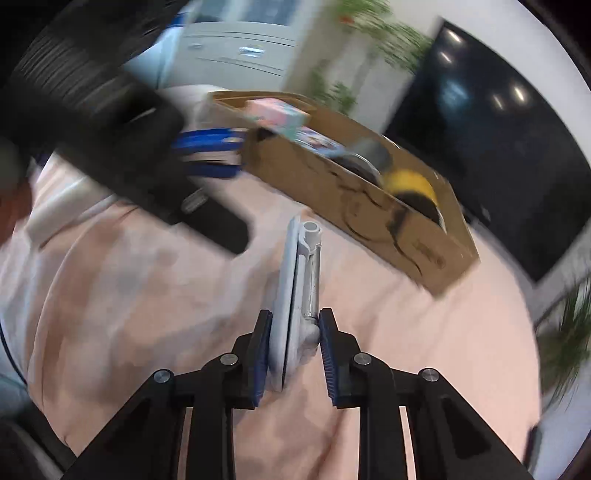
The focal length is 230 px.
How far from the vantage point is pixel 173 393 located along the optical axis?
0.060 m

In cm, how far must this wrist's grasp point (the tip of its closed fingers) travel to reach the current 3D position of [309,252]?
3.8

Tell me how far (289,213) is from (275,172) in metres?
0.054

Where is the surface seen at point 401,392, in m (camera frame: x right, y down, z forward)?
(0.037, 0.048, 0.062)

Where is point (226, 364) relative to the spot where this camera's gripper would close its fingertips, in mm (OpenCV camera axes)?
(-27, 4, -55)

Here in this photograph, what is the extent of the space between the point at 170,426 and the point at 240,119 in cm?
29.3

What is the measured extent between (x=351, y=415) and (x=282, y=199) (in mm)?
235

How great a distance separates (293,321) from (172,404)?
67 mm

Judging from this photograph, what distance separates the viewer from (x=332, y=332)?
0.100 meters

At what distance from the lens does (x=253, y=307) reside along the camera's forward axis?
17.4 centimetres

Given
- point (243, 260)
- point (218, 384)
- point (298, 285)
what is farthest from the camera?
point (243, 260)

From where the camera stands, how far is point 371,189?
0.729 feet

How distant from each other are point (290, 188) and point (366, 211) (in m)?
0.092

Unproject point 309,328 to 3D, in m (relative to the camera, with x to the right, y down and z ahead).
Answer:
(0.007, 0.037, 0.109)

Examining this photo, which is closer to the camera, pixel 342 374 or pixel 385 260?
pixel 342 374

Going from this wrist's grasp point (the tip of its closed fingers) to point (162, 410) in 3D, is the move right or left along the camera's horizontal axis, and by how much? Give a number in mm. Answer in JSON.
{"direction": "left", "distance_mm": 43}

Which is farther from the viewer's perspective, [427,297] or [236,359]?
[427,297]

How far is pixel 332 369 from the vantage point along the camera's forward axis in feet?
0.252

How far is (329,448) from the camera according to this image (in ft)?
0.387

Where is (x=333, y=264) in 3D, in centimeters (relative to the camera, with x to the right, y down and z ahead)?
(3.8, 1.1, 22.9)

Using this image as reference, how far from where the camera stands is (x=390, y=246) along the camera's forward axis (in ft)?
0.823

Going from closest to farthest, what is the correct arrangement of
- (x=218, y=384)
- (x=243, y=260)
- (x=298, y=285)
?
(x=218, y=384) < (x=298, y=285) < (x=243, y=260)

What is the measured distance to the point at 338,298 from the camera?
0.671 ft

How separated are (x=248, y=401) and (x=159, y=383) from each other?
0.109 feet

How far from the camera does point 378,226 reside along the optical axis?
0.244 metres

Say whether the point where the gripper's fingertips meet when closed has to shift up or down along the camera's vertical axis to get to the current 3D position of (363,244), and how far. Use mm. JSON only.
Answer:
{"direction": "up", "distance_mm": 47}

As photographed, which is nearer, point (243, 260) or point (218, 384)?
point (218, 384)
